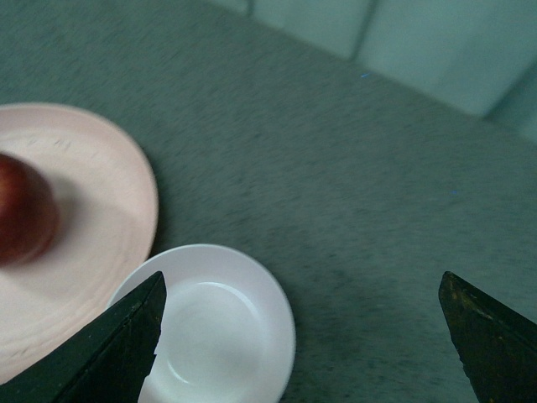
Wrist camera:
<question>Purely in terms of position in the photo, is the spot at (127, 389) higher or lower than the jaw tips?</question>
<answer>lower</answer>
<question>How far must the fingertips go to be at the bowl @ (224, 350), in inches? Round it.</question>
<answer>roughly 7 inches</answer>
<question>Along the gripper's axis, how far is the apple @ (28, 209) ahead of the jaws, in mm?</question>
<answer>roughly 117 millimetres</answer>
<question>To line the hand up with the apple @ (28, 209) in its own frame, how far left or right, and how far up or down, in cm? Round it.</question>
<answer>17 centimetres left, 5 centimetres down</answer>
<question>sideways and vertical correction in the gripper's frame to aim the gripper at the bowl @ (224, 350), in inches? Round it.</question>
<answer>2 inches left, 6 inches down</answer>
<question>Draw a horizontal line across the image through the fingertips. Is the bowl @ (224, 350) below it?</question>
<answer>yes</answer>
